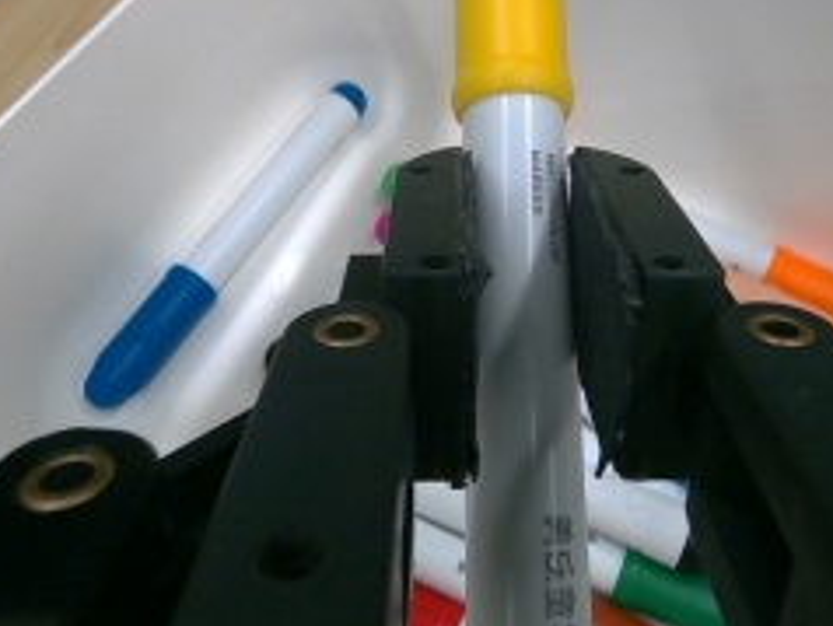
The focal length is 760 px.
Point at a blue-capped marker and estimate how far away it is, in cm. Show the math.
Pixel: (218, 246)
Opposite edges: (95, 404), (355, 88)
Size in the image = √((355 - 95)² + (404 - 88)²) = 409 px
Real size ≈ 13.0 cm
Distance = focal length × real size / size in the image = 760 × 13.0 / 409 = 24.2 cm
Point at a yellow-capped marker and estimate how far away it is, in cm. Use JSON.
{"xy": [512, 141], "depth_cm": 11.1}
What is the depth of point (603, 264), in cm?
9.2
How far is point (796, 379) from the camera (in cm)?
6.9
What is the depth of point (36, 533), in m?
0.06
